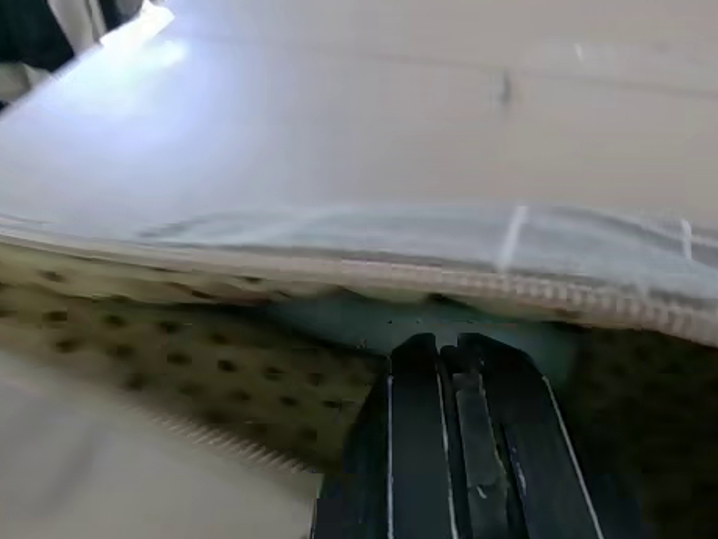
What distance is the spot at x=562, y=442 from the camera at in centimeters?
6.4 cm.
Depth to the spot at x=462, y=361, please. In centimeters, please.
7.7 cm.
What distance is the spot at x=503, y=410 from the camera at in centimeters?
6.9 cm.
Say whether the spot at x=539, y=513 is located less than 10 cm from the camera that shot this.
Yes.
Compute the norm of the vector from the spot at x=92, y=67 to the spot at x=406, y=433. In centimeters, please.
63.4 cm.
